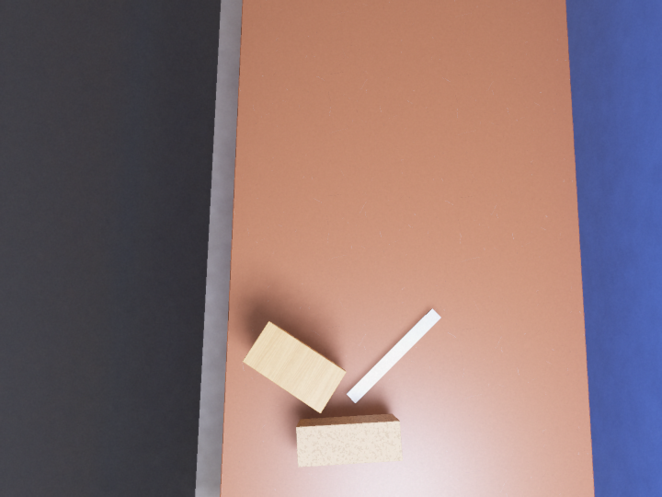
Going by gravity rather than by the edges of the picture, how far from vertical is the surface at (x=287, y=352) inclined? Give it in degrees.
Approx. 90 degrees
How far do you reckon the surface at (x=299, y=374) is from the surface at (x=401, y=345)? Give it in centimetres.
Approx. 25.0 cm
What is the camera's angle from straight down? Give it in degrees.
Approx. 10 degrees
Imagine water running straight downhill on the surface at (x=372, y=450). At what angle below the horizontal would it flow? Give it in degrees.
Approx. 0 degrees
